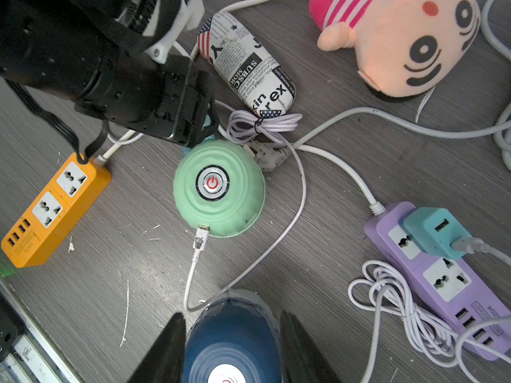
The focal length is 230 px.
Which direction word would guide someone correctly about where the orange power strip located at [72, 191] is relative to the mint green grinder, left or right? Left
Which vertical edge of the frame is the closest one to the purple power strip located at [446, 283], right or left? Right
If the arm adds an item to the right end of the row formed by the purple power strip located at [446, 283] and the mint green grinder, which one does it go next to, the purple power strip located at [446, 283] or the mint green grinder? The purple power strip
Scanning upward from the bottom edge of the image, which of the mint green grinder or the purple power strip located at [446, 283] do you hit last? The mint green grinder
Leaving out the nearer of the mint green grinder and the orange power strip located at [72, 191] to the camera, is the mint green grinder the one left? No
